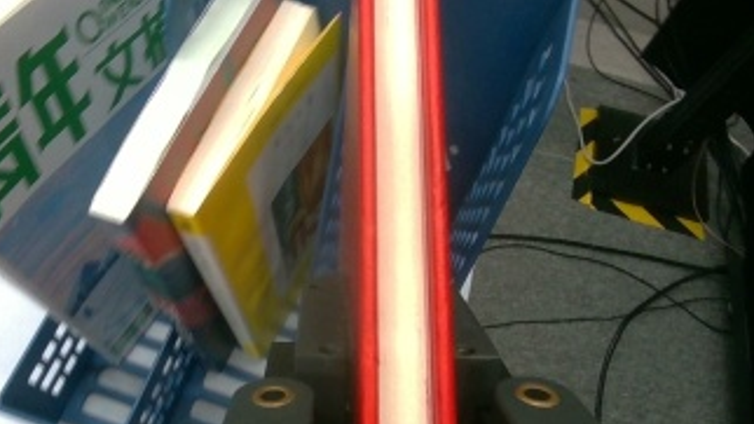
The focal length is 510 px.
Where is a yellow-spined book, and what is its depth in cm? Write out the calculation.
Pixel: (242, 207)
Opposite edges: (222, 309), (282, 32)
Size in the image = √((282 − 222)² + (309 − 32)²) = 283 px
Real size ≈ 16.0 cm
Depth = focal length × real size / size in the image = 510 × 16.0 / 283 = 28.8 cm
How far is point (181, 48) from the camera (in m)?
0.23
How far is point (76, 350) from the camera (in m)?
0.39
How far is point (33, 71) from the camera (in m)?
0.23
